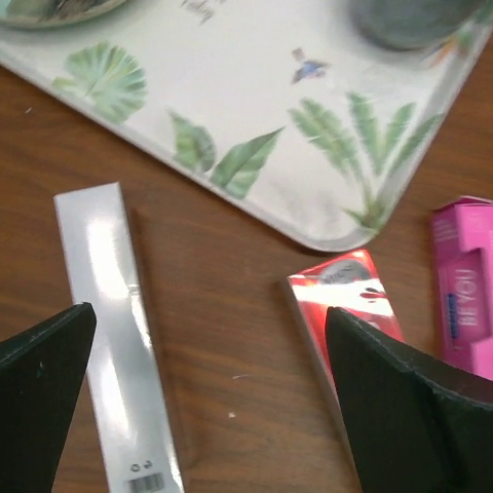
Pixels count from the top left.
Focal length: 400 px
sideways alignment to the pink carton at 481,331 (m)	right 0.179
end effector to the pink carton at 481,331 axial (m)	0.056
